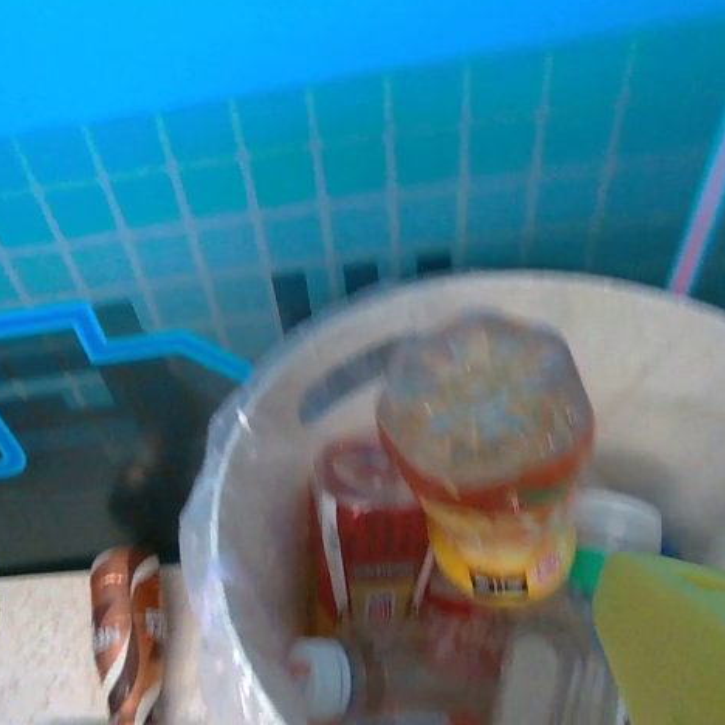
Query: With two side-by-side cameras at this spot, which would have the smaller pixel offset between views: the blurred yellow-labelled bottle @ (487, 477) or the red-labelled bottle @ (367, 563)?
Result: the red-labelled bottle
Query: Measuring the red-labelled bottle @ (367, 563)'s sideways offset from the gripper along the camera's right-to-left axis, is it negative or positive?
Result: negative
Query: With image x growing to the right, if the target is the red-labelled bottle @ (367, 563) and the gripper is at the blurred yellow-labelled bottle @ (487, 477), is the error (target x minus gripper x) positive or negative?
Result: negative
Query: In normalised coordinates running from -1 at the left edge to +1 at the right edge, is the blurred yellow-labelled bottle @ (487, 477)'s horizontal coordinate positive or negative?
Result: positive
